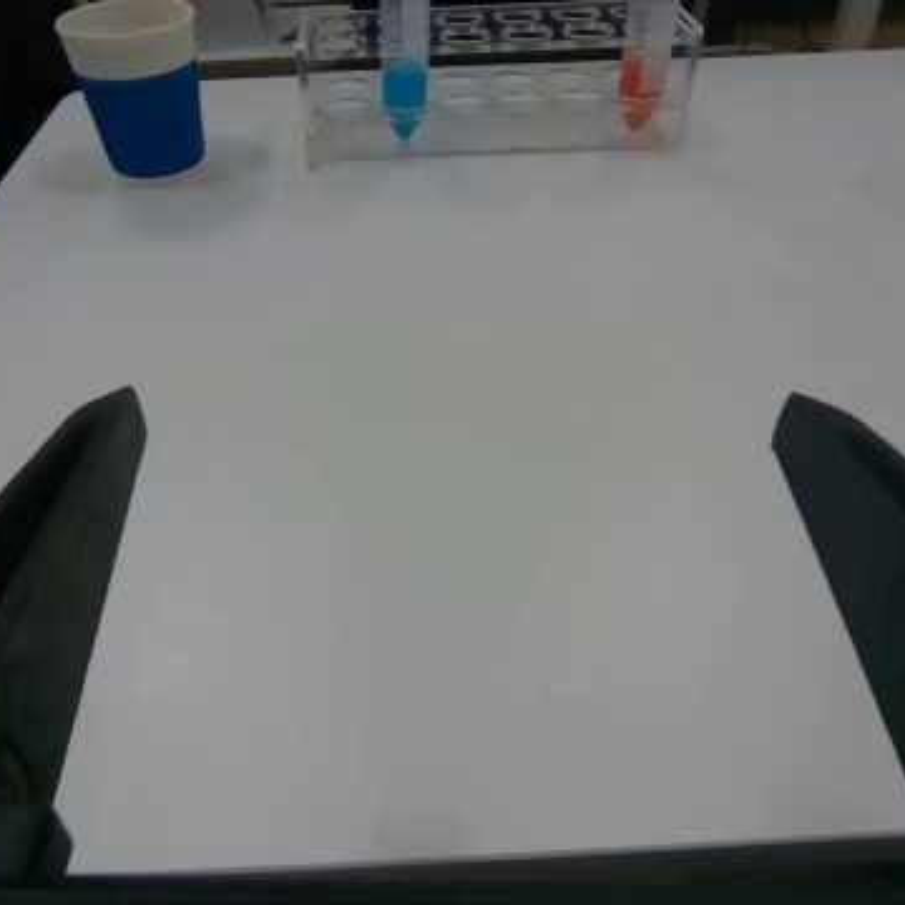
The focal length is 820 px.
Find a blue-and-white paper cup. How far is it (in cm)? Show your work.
Pixel: (126, 38)
Opposite edges: (83, 92), (196, 84)
Size in pixels = √((196 - 83)² + (92 - 84)²) = 113 px
Physical size ≈ 6.4 cm
Depth = focal length × physical size / size in pixels = 820 × 6.4 / 113 = 46.4 cm
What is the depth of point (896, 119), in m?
0.54
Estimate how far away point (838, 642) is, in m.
0.25
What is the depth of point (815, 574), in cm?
27.2
